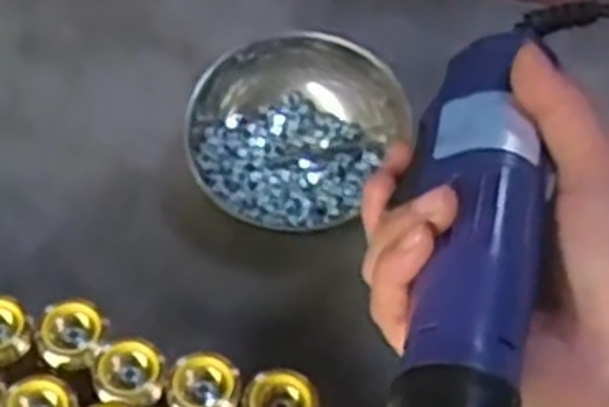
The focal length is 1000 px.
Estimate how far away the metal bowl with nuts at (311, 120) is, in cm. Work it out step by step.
Edge pixels: (183, 132), (412, 132)
Actual size ≈ 12.1 cm
Size in the image = 412 - 183 = 229 px
Depth = focal length * actual size / size in the image = 1000 * 12.1 / 229 = 52.8 cm
